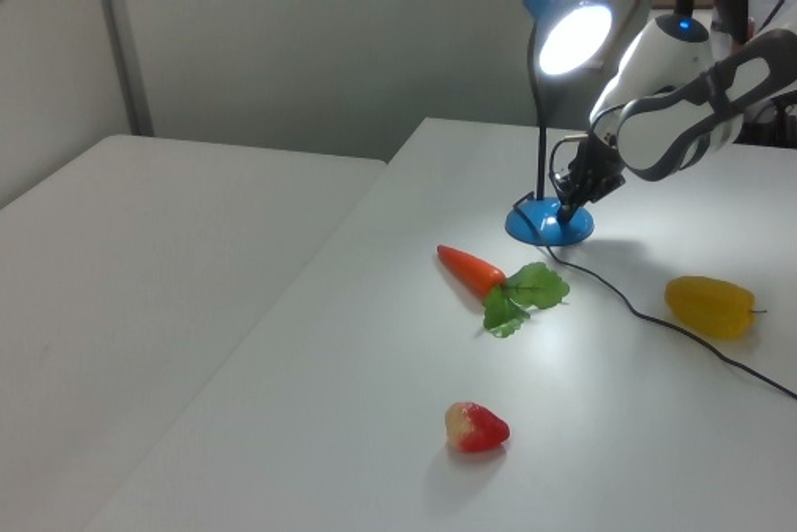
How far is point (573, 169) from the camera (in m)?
1.369
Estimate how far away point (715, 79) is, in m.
1.064
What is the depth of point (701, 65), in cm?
117.6
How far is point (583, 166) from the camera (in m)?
1.351
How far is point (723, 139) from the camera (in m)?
1.194
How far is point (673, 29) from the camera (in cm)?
117.2
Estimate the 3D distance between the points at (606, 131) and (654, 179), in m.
0.143
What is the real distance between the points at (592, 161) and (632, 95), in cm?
12.4
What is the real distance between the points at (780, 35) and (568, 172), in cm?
40.7
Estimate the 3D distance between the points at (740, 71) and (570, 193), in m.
0.412
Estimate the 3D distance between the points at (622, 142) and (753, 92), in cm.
17.0
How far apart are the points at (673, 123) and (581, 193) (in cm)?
29.4
